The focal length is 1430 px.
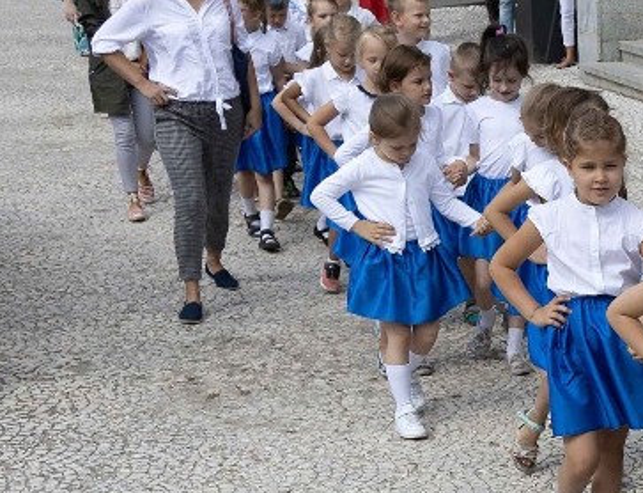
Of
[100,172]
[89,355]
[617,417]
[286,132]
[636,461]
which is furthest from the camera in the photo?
[100,172]

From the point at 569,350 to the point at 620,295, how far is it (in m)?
0.27

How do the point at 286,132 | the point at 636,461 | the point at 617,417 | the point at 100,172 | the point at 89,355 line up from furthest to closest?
the point at 100,172 → the point at 286,132 → the point at 89,355 → the point at 636,461 → the point at 617,417

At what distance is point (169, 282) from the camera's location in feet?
24.4

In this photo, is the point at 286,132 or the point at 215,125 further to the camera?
the point at 286,132

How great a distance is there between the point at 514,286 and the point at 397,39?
7.83 ft

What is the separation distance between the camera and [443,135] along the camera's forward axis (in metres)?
6.07

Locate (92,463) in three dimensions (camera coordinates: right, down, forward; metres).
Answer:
(-0.84, 0.81, 5.23)

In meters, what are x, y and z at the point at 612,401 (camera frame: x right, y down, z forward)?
(0.83, 0.45, 4.23)

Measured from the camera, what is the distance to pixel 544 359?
170 inches

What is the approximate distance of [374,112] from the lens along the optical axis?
5.48 metres

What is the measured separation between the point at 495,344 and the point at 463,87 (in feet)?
3.72

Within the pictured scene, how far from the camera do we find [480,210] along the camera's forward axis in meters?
6.17

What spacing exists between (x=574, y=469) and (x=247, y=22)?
4.41m

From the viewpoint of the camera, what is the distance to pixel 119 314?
6.94 meters

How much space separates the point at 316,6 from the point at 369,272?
2944 mm

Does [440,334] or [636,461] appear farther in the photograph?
[440,334]

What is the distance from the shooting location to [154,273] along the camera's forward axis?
7.59 meters

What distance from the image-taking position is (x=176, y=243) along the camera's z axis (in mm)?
6857

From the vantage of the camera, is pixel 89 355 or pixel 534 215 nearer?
pixel 534 215

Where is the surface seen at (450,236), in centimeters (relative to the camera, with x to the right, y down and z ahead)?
(52, -4, 585)

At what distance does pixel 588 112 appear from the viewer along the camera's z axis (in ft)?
14.4

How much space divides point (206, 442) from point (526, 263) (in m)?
1.37
